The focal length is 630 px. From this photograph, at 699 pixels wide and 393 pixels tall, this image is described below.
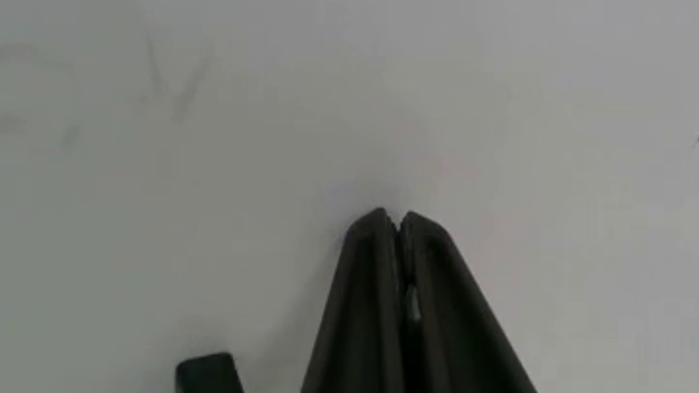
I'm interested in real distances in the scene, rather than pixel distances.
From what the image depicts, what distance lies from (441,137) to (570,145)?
3.3 cm

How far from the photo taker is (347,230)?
11.5 centimetres

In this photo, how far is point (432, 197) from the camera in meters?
0.122

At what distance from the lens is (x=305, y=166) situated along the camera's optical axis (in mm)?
110

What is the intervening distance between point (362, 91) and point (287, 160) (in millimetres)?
18

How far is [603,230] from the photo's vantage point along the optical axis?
153mm

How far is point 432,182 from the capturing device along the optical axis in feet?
0.393

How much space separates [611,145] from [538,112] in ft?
0.081

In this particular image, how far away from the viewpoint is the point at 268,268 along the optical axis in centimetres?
11.6

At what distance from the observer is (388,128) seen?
0.367ft

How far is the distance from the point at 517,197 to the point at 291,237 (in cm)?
5.0

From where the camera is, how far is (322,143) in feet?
0.359

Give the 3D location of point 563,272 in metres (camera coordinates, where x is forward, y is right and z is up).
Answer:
(0.156, 0.054, -0.019)

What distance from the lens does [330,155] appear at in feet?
0.361

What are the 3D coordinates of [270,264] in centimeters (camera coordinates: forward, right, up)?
(11.6, -1.5, -1.3)

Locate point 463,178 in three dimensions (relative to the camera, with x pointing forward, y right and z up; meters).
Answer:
(0.123, 0.022, 0.003)
